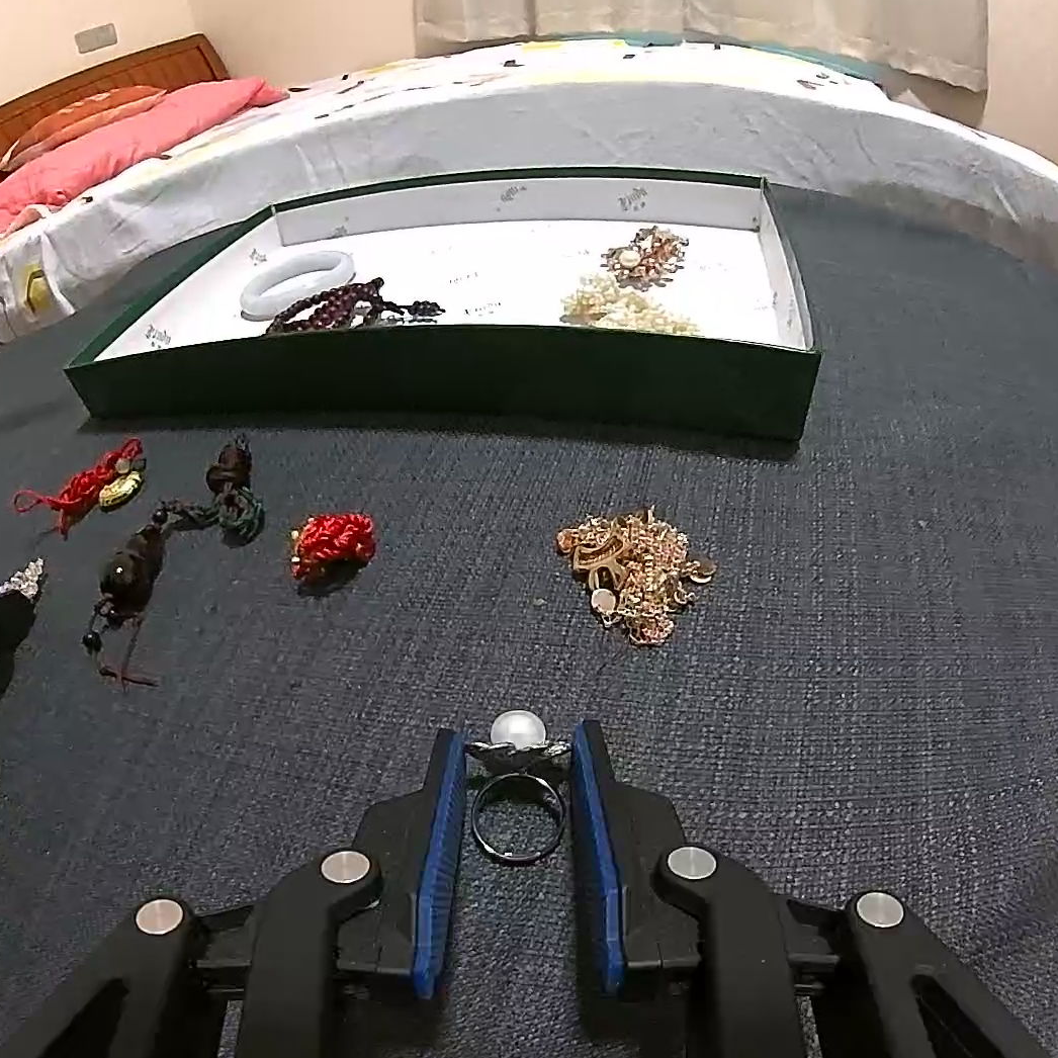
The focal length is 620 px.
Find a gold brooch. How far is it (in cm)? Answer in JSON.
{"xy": [637, 566], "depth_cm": 15.2}
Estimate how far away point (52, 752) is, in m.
0.144
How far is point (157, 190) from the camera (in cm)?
54.0
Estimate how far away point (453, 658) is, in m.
0.149
